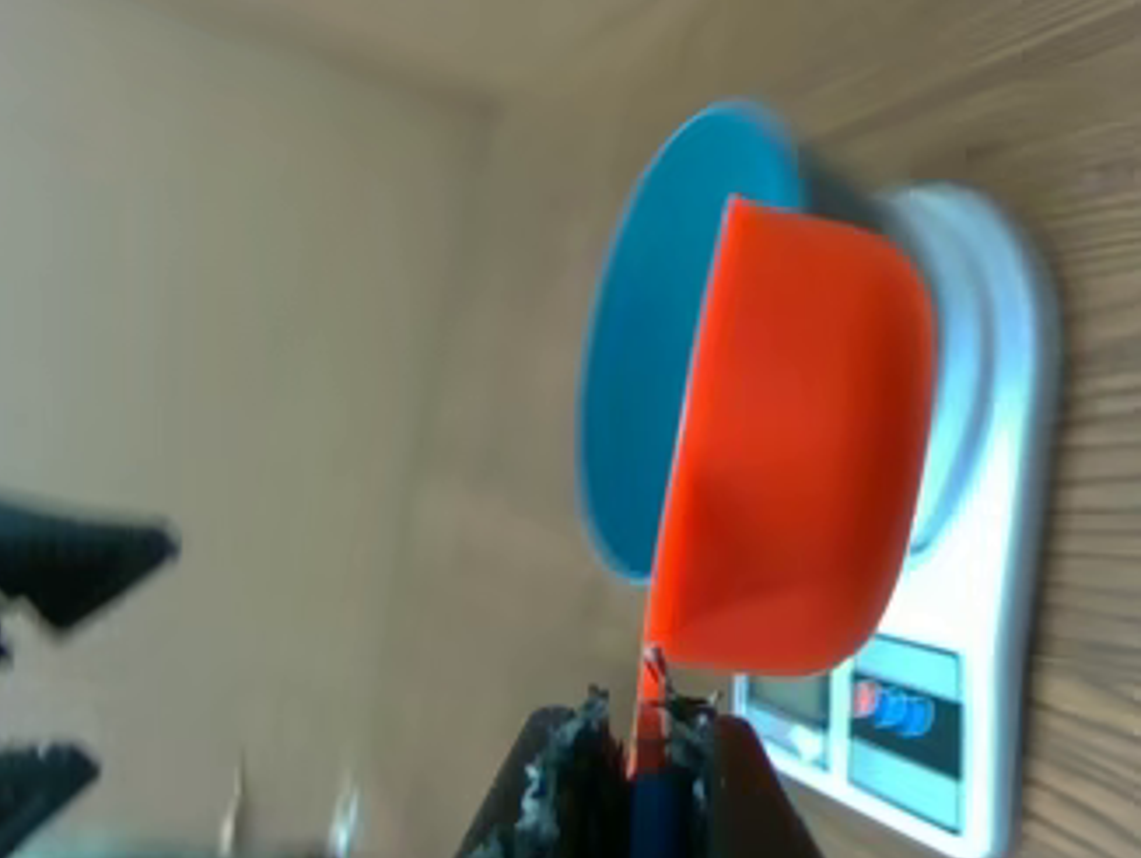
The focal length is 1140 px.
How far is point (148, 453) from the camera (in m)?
1.004
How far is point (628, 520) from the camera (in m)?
0.426
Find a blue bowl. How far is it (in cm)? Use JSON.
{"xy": [729, 155], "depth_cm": 41.9}
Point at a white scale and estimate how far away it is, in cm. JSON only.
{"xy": [890, 730], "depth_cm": 37.7}
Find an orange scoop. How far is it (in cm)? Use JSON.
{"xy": [782, 537], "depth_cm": 12.7}
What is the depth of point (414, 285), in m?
1.114
